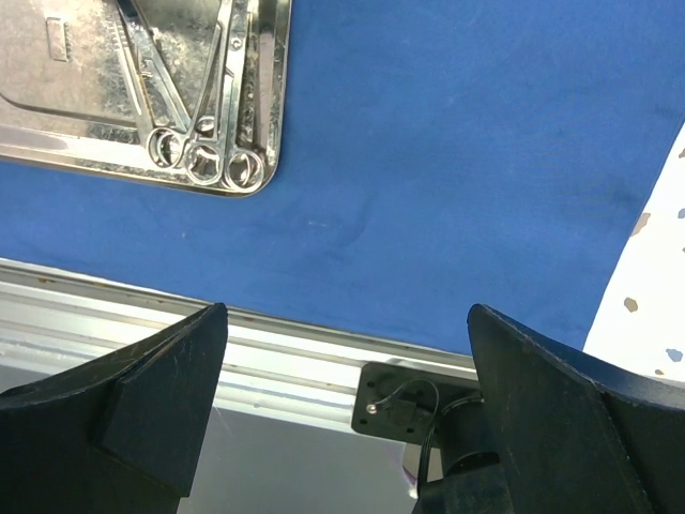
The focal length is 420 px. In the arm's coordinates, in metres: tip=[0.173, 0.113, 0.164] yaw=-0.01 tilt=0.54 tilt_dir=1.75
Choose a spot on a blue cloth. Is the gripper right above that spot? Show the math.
Blue cloth: pixel (476, 145)
Where the gripper would land: (374, 214)
Gap right in the image ~ 0.065 m
Gap up in the image ~ 0.048 m
Image right, in the arm's axes = (cos(yaw), sin(yaw)) = (cos(-0.01), sin(-0.01)) = (1.000, -0.010)
Image up, in the arm's axes = (-sin(yaw), cos(yaw)) = (0.010, 1.000)
Move = gap right * image right + gap up * image up = 0.065 * (1.000, -0.010) + 0.048 * (0.010, 1.000) = (0.065, 0.047) m
New position = tip + move = (0.173, 0.113) + (0.065, 0.047) = (0.238, 0.160) m
Distance to move = sqrt(0.065**2 + 0.047**2) = 0.080 m
Lined up (within 0.02 m)? 0.080 >= 0.02, so no
